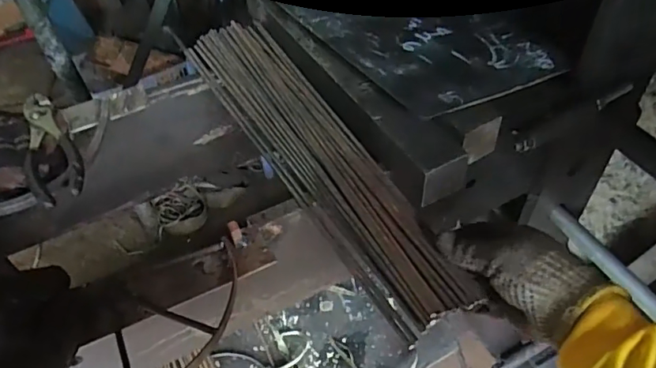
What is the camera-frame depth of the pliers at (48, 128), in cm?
56.0
